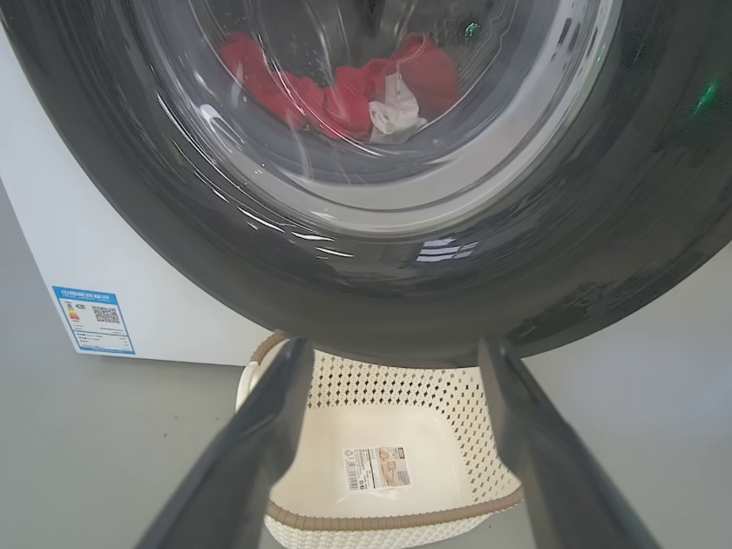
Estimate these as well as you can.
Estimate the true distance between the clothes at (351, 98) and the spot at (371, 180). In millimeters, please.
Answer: 94mm
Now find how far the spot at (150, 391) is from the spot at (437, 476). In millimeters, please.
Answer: 360mm
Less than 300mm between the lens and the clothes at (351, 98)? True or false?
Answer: false
